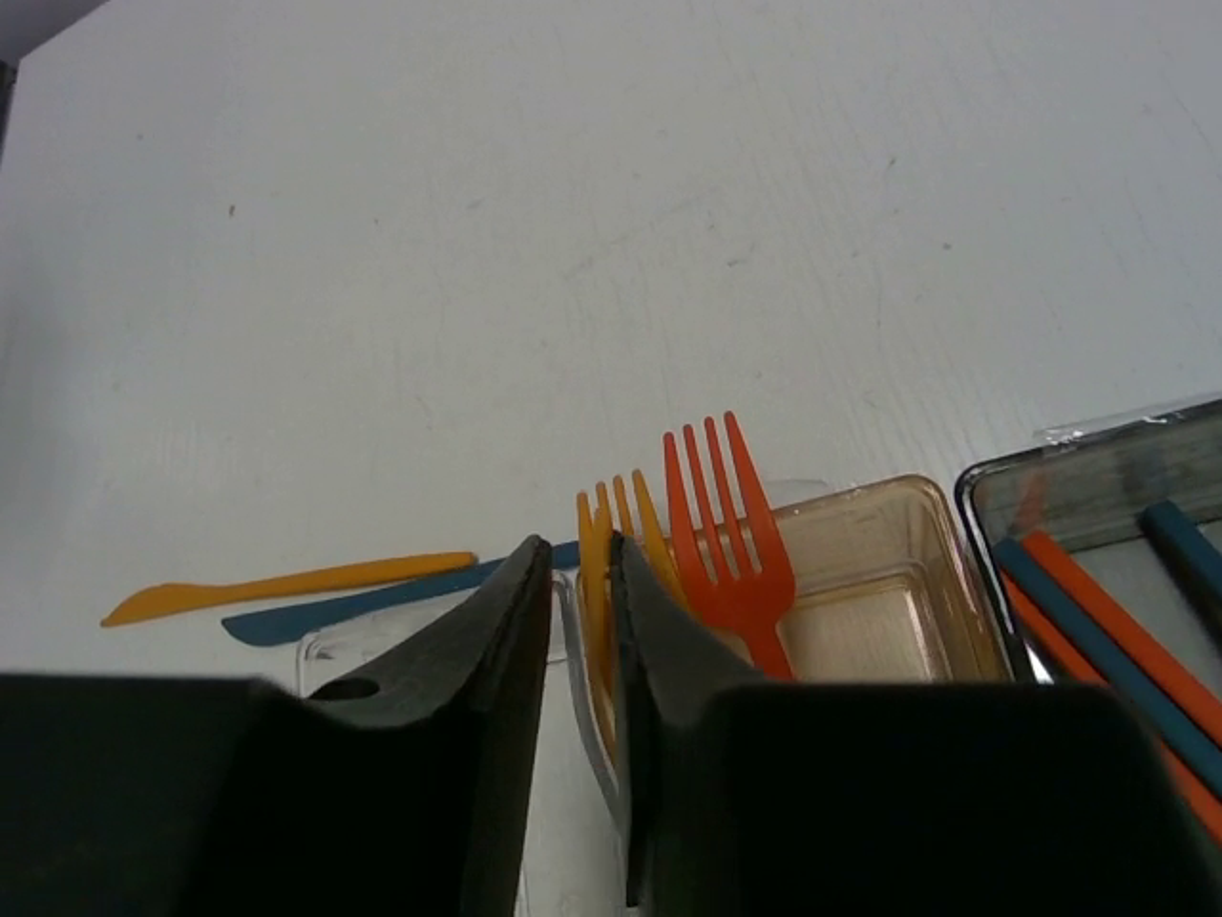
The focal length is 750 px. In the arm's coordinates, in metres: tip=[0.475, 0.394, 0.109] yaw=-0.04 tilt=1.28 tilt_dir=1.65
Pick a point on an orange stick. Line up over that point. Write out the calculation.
Orange stick: at (1051, 631)
Spot straight below the gripper: (689, 622)
Error right in the image ~ 0.091 m
Error up in the image ~ -0.011 m
Image right, in the arm's axes = (cos(yaw), sin(yaw)) = (cos(-0.04), sin(-0.04)) = (0.999, -0.040)
Image up, in the arm's axes = (-sin(yaw), cos(yaw)) = (0.040, 0.999)
Move = error right * image right + error up * image up = 0.091 * (0.999, -0.040) + (-0.011) * (0.040, 0.999) = (0.090, -0.015) m
Goal = tip + move = (0.475, 0.394) + (0.090, -0.015) = (0.565, 0.379) m
Length of the move = sqrt(0.090**2 + (-0.015)**2) = 0.091 m
Lined up before the move (within 0.02 m)? 0.091 >= 0.02, so no
